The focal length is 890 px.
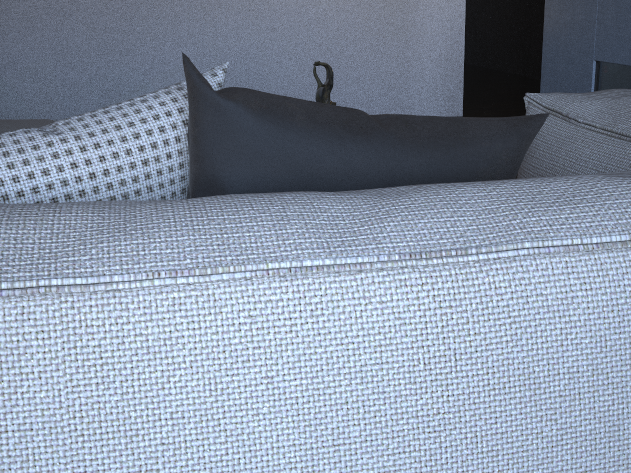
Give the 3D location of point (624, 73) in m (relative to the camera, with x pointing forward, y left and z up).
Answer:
(3.27, -1.14, 0.60)

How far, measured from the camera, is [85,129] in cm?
102

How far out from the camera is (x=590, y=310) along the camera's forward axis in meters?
0.78

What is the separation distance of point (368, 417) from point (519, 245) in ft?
0.66

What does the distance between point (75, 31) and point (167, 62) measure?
1.90 feet

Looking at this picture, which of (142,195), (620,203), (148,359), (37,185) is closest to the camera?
(148,359)

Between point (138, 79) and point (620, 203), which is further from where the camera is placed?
point (138, 79)

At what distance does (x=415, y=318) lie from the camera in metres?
0.75

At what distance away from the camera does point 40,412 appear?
0.71 m

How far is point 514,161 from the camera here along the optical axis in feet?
3.62

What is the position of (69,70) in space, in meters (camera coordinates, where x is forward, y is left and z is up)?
(5.62, 1.53, 1.03)

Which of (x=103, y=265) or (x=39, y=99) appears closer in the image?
(x=103, y=265)

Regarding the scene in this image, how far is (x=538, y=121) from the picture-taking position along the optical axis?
1.12 meters

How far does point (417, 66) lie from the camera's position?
6.01m

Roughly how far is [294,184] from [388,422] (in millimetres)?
349

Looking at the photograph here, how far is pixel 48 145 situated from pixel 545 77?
3.24 m

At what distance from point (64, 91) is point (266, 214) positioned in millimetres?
5149

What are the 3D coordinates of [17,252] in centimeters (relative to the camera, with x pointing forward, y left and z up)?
(74, 25, -1)

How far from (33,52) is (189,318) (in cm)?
524

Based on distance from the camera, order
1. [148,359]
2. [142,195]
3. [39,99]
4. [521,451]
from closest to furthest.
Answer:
[148,359], [521,451], [142,195], [39,99]

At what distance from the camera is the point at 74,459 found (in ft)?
2.33

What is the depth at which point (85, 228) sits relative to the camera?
784 millimetres
